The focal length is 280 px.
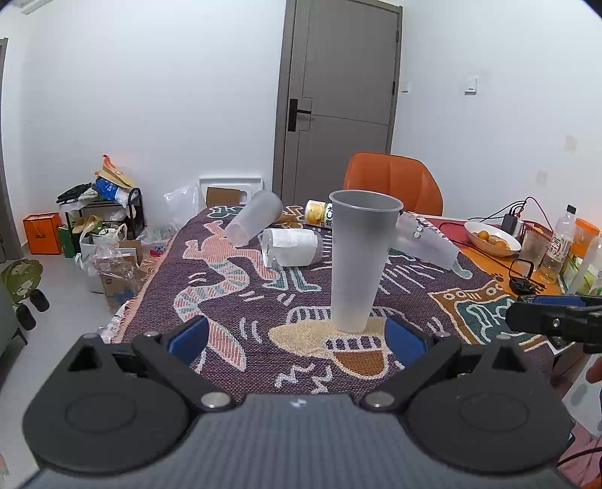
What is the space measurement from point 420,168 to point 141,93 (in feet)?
5.70

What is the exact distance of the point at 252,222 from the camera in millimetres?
555

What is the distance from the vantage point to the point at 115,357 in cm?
7.7

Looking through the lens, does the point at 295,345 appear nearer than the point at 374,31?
Yes

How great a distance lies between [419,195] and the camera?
3.484 feet

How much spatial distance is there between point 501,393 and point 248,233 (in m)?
0.52

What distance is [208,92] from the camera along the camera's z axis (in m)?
1.53

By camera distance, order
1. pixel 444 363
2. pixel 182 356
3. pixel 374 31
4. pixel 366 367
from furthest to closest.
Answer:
pixel 374 31 → pixel 366 367 → pixel 182 356 → pixel 444 363

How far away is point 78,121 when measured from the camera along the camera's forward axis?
137.3 cm

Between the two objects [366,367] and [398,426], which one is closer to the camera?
[398,426]

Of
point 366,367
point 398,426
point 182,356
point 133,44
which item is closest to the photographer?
point 398,426

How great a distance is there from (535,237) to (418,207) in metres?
0.56

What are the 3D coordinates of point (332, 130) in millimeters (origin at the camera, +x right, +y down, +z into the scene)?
(231, -816, 1770)

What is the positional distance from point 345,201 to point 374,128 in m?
1.75

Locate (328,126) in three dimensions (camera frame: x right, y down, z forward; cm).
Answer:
(20.5, -83.7, 175.4)

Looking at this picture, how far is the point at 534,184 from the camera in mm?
750

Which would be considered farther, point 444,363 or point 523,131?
point 523,131

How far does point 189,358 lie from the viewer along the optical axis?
4.21 inches

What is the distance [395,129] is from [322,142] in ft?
1.79

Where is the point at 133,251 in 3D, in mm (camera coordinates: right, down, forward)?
(-838, 4, 1247)

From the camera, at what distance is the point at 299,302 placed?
0.40 meters

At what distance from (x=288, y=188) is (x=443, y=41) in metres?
1.42

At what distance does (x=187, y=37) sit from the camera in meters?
1.31
